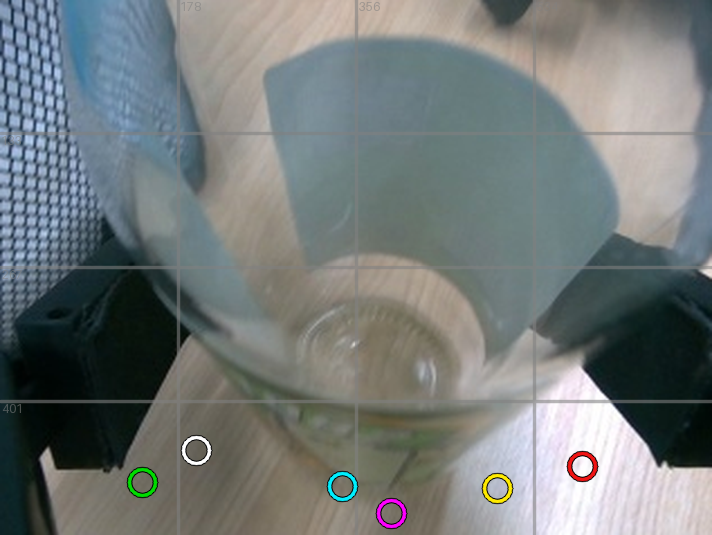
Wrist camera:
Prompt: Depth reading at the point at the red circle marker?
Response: About 14.8 cm

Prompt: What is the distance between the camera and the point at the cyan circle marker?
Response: About 14.5 cm

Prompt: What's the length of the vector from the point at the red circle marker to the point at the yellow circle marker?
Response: About 2.7 cm

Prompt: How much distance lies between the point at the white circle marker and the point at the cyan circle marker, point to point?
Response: About 4.6 cm

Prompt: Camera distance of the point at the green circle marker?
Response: About 14.4 cm

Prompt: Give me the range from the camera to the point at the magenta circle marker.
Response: About 14.1 cm

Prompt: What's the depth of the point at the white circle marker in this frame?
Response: About 14.8 cm

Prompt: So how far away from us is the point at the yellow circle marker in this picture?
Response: About 14.5 cm

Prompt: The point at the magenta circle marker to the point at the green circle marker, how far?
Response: About 7.5 cm

